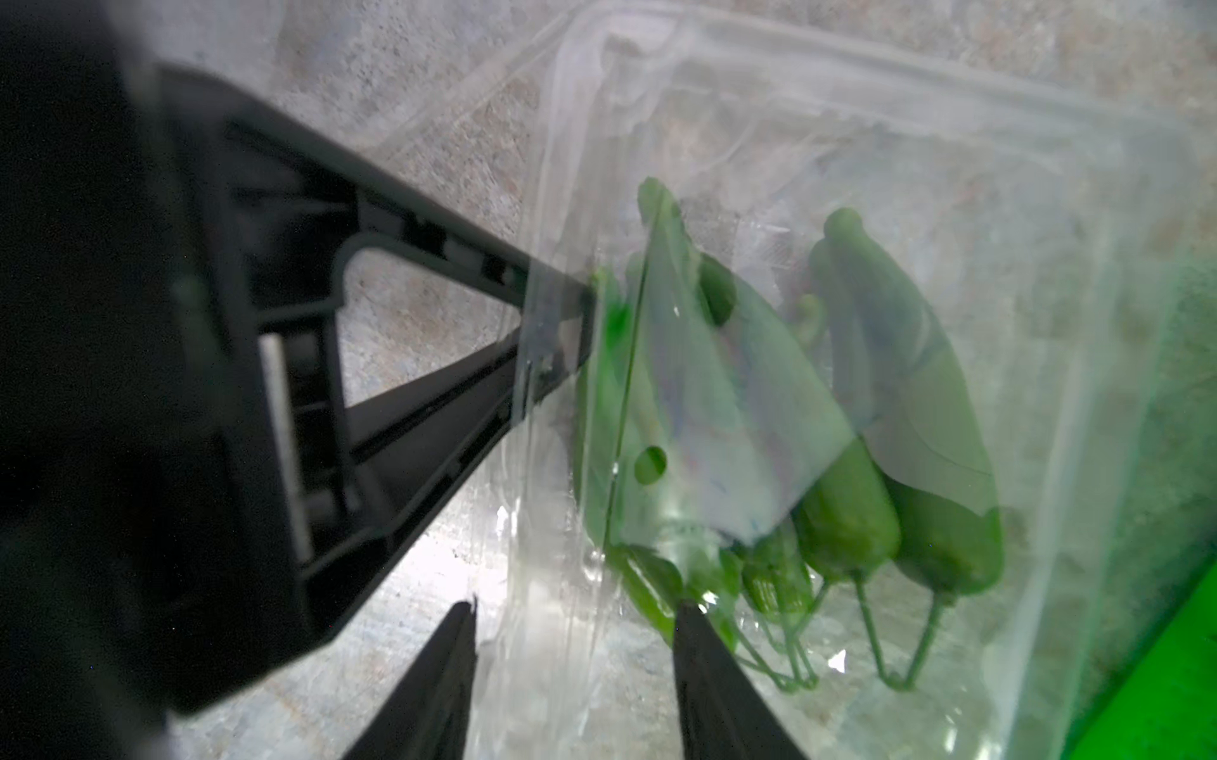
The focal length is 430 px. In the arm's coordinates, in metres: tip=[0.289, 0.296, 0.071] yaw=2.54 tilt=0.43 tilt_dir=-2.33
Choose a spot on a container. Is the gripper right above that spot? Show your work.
Container: pixel (1020, 194)
Going straight down, the gripper lands at: (579, 538)
Error right in the image ≈ 0.164 m
Error up in the image ≈ 0.115 m
Image right, in the arm's axes = (cos(yaw), sin(yaw)) = (cos(2.54), sin(2.54)) = (-0.824, 0.566)
Image up, in the arm's axes = (-sin(yaw), cos(yaw)) = (-0.566, -0.824)
Move = error right × image right + error up × image up = 0.164 × (-0.824, 0.566) + 0.115 × (-0.566, -0.824) = (-0.200, -0.002) m
New position = tip + move = (0.289, 0.296) + (-0.200, -0.002) = (0.089, 0.294) m
Length of the move = √((-0.200)² + (-0.002)²) = 0.200 m
Lined up (within 0.02 m)? 0.200 ≥ 0.02, so no
